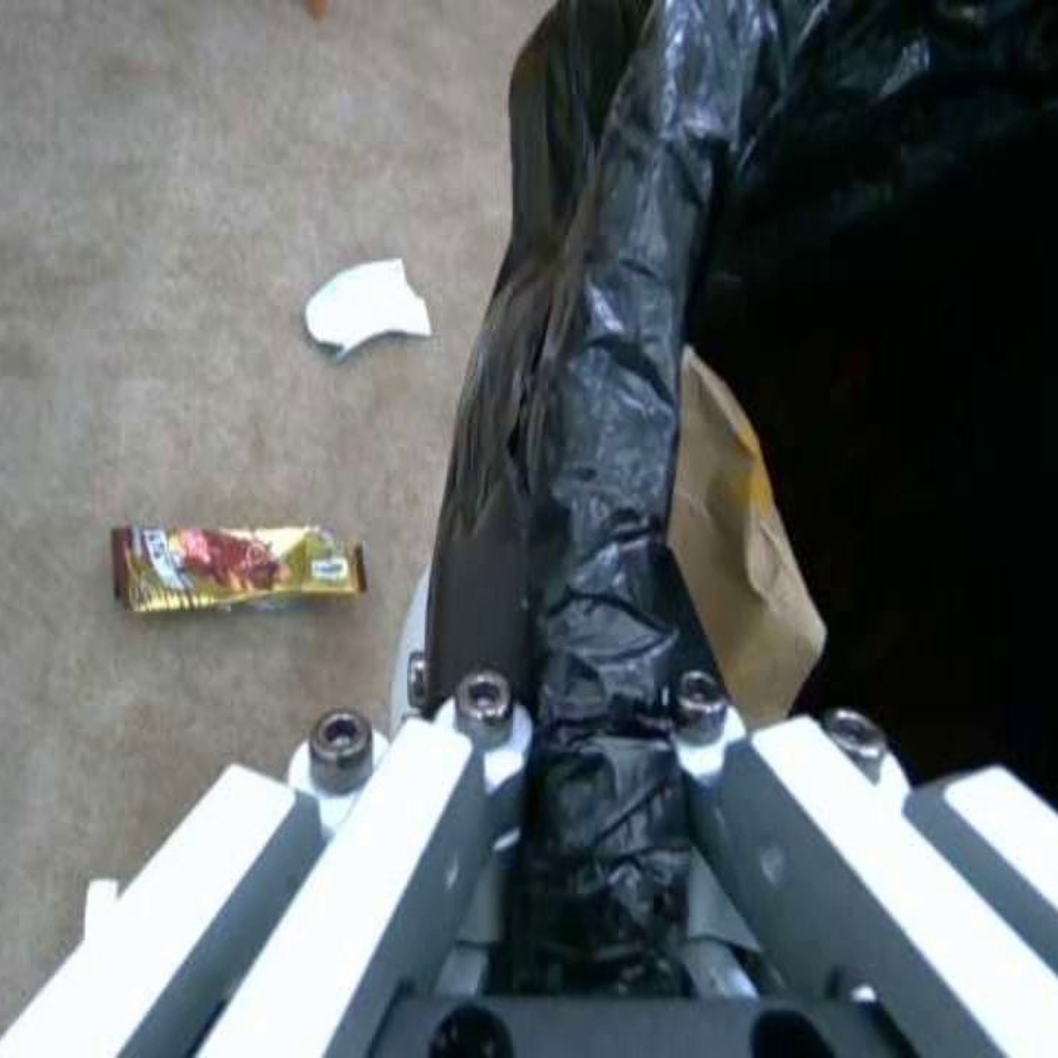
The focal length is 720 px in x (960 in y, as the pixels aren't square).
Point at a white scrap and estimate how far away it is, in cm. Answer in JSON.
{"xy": [366, 300], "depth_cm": 76.6}
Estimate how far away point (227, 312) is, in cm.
70.5
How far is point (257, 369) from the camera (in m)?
0.694
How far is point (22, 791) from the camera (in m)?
0.478
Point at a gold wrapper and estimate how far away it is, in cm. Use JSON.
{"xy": [235, 567], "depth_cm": 58.4}
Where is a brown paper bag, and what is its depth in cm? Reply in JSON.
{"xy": [735, 567], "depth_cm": 19.9}
